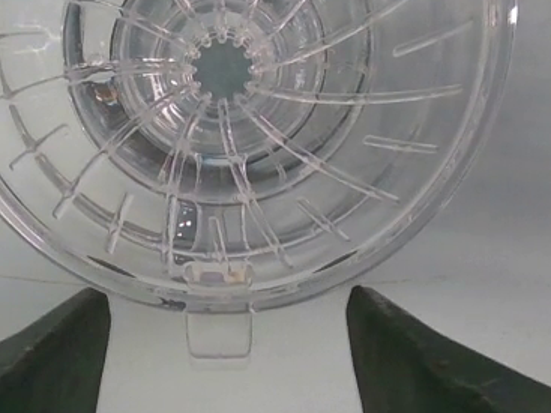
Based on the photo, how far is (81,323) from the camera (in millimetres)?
119

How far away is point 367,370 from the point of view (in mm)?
134

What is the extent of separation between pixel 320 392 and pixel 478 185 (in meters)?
0.131

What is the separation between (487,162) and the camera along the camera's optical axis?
11.58 inches

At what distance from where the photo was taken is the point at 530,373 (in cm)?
31.3

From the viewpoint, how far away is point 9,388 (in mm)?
81

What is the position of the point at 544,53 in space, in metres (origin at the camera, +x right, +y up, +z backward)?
(0.126, 0.072, -0.289)

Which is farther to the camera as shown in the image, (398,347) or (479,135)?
(479,135)

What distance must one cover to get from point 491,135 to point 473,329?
9.8 cm

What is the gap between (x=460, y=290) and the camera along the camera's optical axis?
302 millimetres

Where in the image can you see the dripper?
(218,80)

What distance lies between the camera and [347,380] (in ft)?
0.997

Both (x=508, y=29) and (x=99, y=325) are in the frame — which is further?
(x=508, y=29)

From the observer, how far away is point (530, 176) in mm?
297

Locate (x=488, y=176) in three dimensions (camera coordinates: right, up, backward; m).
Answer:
(0.104, 0.014, -0.295)

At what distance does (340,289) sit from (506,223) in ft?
0.291

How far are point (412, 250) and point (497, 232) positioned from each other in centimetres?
4.4

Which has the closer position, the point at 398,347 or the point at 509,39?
the point at 398,347
